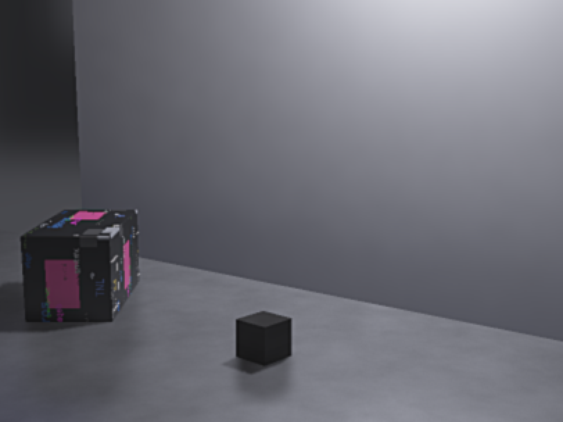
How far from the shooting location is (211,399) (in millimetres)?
475

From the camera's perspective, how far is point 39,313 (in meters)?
0.629

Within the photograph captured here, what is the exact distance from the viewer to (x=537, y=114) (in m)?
0.750

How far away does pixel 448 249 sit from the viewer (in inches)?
32.57

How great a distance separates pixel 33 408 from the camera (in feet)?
1.520

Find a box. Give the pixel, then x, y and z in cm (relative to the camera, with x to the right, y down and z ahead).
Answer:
(79,265), at (-15.8, 4.4, 62.4)

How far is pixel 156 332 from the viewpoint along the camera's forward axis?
1.984ft

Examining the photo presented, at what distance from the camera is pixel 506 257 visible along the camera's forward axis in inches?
30.98

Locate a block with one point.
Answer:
[264,338]

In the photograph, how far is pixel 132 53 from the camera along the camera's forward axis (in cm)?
109.1

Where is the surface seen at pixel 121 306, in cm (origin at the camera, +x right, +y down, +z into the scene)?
(-13.5, 8.1, 66.7)

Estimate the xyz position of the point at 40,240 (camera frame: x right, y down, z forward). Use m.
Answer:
(-0.187, 0.024, 0.620)
